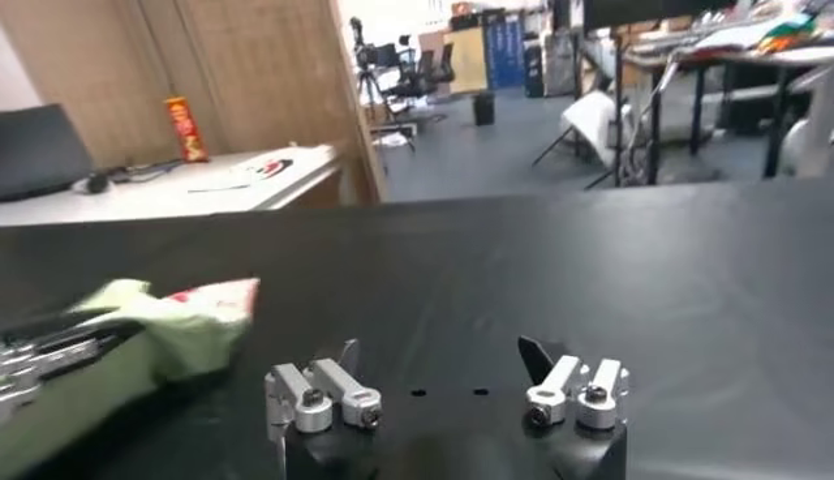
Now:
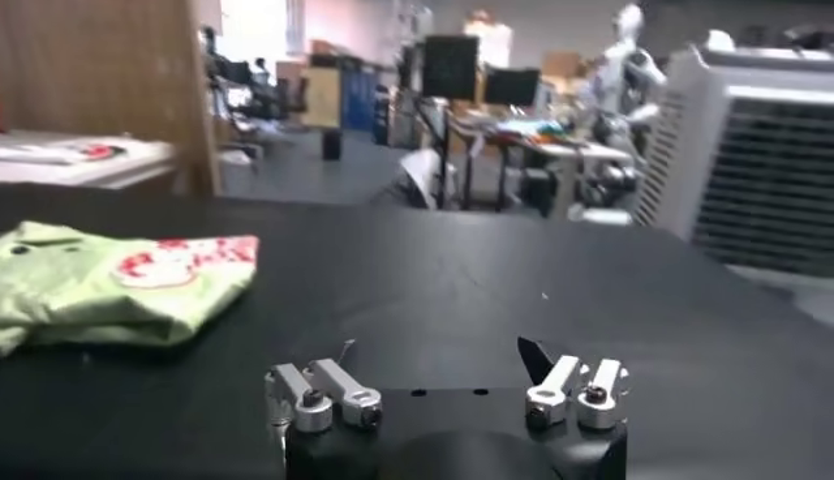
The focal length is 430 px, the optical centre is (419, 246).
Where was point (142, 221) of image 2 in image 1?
[308, 248]
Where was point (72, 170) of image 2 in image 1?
[251, 192]
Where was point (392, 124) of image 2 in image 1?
[547, 72]
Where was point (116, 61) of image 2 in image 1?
[278, 73]
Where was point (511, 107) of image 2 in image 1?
[704, 15]
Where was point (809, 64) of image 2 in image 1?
out of view
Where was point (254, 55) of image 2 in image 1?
[398, 34]
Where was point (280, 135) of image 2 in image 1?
[431, 108]
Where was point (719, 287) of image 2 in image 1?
out of view
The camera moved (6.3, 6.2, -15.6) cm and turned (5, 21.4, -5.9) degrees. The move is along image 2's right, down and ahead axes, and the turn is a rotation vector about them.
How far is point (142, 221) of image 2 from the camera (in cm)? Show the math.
Same point in image 1: (308, 248)
Lens distortion: small
Without the rotation = (308, 248) rotated by (-5, -21.4, 5.9) degrees = (106, 267)
Shift in y = 267 - 221 = 46 px
Pixels from centre = 267 - 246 = 21 px
Depth = (focal length · move down - pixels from centre · move ahead) / shift = (430 · 6.2 - 21 · (-15.6)) / 46 = (2666 - (-327.6)) / 46 = 2993.6 / 46 = 65.1 cm
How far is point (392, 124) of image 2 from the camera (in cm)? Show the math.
Same point in image 1: (547, 72)
Lens distortion: small
Without the rotation = (547, 72) rotated by (-5, -21.4, 5.9) degrees = (396, 126)
Shift in x = 396 - 392 = 4 px, too small to triangulate
Depth ≈ 653.0 cm
